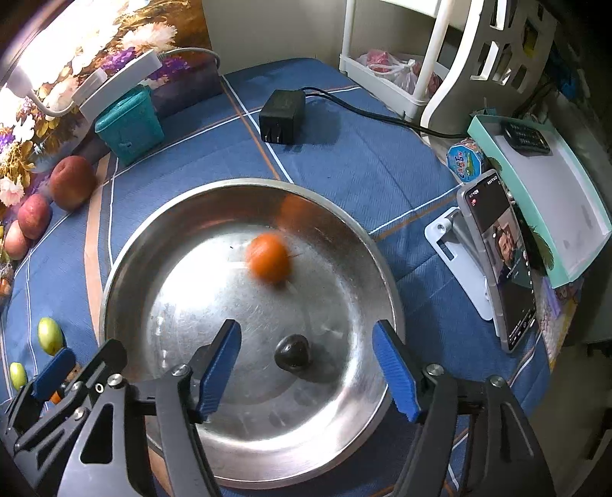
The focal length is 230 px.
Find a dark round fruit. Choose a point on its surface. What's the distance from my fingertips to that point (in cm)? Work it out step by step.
Where the fingertips would meet: at (306, 327), depth ≈ 12.9 cm
Dark round fruit: at (292, 354), depth ≈ 14.8 cm
Forward = object depth - fingertip depth = 14.8 - 12.9 = 1.9 cm
Right of the fingertips ≈ -1.0 cm
Down from the fingertips ≈ 2.4 cm
Total distance = √(forward² + right² + down²) = √(1.9² + (-1.0)² + 2.4²) = 3.2 cm
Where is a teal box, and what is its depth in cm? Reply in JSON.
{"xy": [128, 126], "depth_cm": 18.7}
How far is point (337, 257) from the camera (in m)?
0.180
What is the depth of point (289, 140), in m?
0.229
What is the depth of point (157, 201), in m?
0.206
